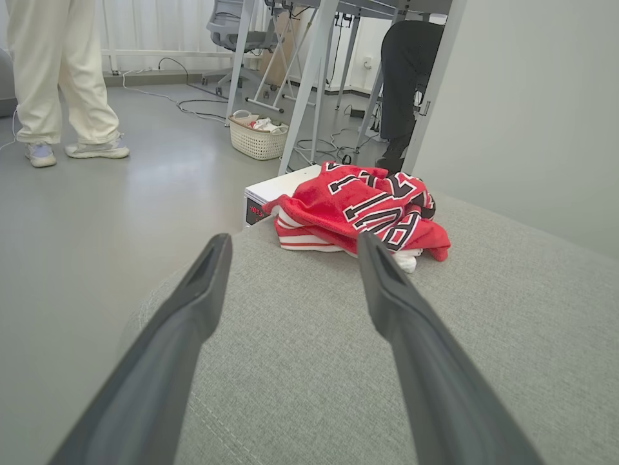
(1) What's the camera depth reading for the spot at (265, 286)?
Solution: Estimated at 12.3 in.
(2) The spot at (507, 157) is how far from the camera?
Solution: Around 27.2 in.
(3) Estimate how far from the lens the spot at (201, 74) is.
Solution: 109.2 in.
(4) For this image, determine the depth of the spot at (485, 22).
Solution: Close to 24.4 in.
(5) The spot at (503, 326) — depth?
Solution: I'd estimate 11.7 in.
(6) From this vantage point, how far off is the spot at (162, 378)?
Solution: Maybe 2.4 in.
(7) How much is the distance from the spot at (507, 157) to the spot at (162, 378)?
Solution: Estimated: 31.3 in.
